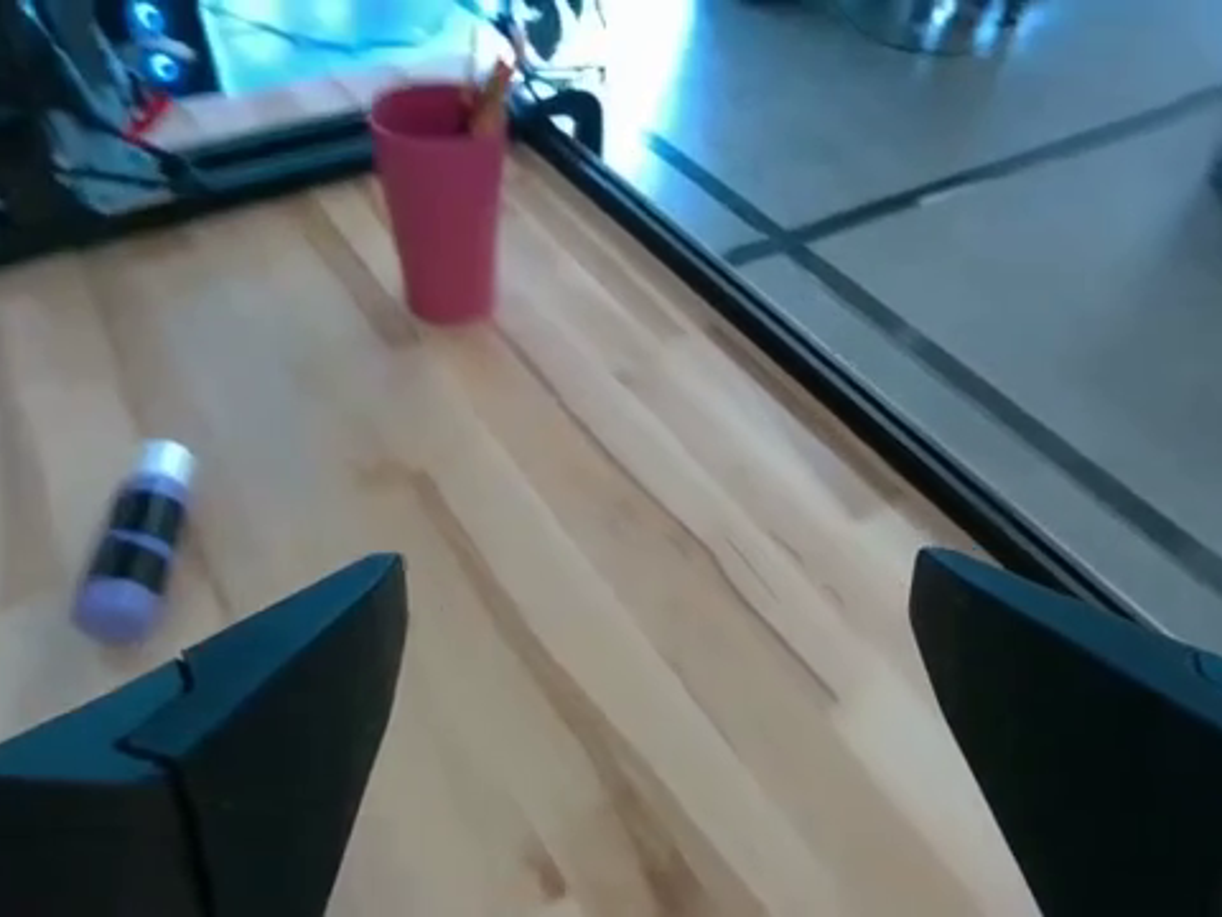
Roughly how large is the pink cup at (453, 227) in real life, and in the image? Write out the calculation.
Physical size ≈ 13.8 cm
Endpoints: (430, 85), (468, 318)
Apparent size = √((468 - 430)² + (318 - 85)²) = 236 px
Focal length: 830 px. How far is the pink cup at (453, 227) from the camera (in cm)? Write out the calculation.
Distance = focal length · physical size / apparent size = 830 · 13.8 / 236 = 48.5 cm
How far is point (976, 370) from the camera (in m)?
1.83
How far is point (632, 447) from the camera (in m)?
0.47
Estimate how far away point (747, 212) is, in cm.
220.5
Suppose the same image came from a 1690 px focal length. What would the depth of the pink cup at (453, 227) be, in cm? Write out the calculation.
Distance = focal length · physical size / apparent size = 1690 · 13.8 / 236 = 98.8 cm
